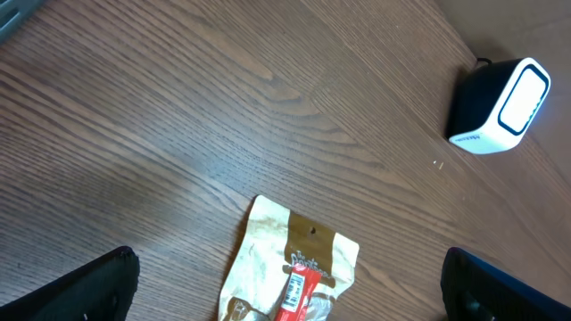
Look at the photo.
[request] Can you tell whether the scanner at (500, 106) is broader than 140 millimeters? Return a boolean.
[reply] False
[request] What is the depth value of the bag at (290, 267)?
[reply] 279 millimeters
